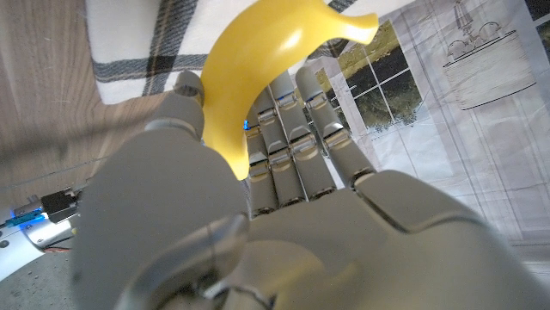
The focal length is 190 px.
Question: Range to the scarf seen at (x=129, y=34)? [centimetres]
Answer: Close to 19.9 cm.

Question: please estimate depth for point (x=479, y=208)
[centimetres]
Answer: Roughly 50.3 cm.

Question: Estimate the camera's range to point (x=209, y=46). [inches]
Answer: Close to 11.4 in.

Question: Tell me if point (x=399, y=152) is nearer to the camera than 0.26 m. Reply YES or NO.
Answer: NO.

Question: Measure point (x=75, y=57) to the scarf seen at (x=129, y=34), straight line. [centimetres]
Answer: Roughly 5.9 cm.

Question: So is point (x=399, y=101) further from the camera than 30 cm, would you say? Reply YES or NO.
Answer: YES.

